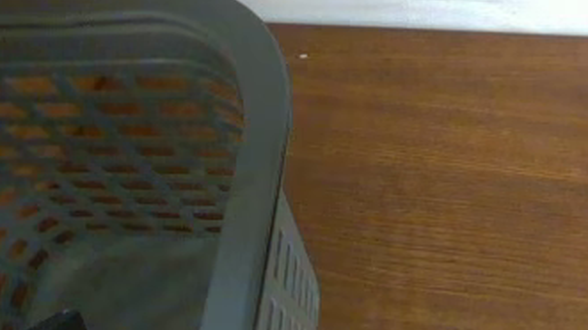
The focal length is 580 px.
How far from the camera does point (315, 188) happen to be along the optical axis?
0.516 meters

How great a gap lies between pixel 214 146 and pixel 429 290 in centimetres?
21.1

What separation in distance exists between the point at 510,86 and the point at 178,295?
343mm

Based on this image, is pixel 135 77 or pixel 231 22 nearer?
pixel 231 22

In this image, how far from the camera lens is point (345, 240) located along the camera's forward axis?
0.487 metres

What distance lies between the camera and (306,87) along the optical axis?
0.565 metres

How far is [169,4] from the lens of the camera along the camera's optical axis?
0.268 meters

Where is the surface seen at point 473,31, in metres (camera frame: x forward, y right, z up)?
(0.543, 0.176, 0.132)

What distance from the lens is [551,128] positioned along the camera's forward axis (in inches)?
18.80

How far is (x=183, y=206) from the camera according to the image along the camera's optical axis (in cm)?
46.3

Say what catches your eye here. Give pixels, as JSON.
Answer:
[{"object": "grey basket", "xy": [237, 171]}]

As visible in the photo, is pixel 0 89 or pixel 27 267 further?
pixel 27 267

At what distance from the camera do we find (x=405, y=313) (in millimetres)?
448

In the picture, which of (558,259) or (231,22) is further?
(558,259)

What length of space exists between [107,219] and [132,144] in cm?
15.5

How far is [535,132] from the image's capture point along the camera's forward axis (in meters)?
0.481

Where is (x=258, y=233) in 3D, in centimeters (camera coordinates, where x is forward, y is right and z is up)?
(21.0, -1.2, -2.4)

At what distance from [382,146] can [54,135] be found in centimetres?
26.3
